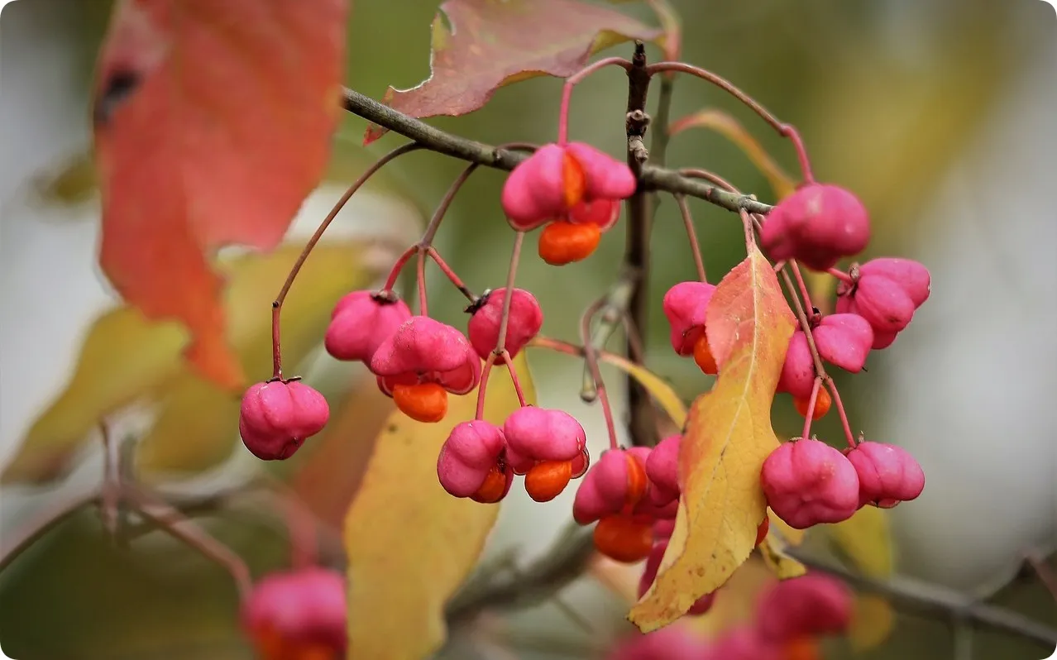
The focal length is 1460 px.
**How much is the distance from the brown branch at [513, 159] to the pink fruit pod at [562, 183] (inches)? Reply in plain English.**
Somewhere around 1.0 in.

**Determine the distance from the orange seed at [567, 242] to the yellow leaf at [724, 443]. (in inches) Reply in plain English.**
Somewhere around 1.1 in.

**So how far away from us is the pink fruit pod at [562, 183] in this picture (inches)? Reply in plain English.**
I'd say 6.1 in.

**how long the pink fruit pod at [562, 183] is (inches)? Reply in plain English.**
Roughly 0.5 in at its longest.

